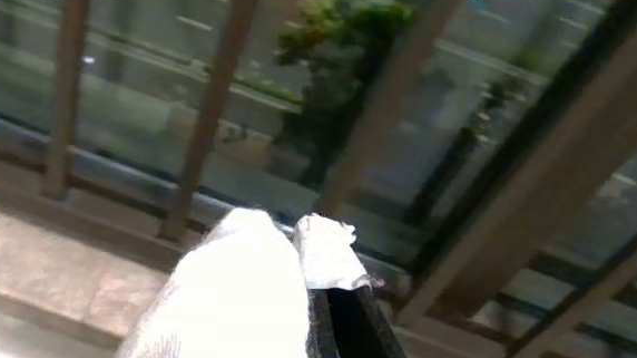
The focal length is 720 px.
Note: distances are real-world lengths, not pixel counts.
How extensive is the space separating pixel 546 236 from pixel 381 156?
166 millimetres

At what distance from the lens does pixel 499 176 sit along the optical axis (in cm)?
67.3

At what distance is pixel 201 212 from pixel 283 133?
0.143m

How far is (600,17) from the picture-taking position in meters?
0.562

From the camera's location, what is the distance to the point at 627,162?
2.067 ft

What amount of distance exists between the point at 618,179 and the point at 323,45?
0.895 ft

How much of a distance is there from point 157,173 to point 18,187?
0.147 meters

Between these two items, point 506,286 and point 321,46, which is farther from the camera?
point 506,286

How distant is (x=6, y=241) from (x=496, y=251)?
500mm

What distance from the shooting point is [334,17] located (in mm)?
585

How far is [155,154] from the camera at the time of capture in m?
0.726

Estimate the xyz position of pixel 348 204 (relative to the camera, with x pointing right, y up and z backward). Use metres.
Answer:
(0.027, -0.027, -0.744)

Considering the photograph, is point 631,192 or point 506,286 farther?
point 506,286

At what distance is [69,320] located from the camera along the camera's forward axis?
707 millimetres

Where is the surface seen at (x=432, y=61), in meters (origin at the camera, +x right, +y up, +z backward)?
(0.087, 0.090, -0.602)

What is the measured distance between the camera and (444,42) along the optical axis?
589 mm

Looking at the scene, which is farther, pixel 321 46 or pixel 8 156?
pixel 8 156

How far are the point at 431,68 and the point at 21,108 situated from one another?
1.298ft

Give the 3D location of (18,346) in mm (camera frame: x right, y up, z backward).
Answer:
(-362, -200, -816)

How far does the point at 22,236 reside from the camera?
0.741 metres

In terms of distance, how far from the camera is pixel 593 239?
69.0cm
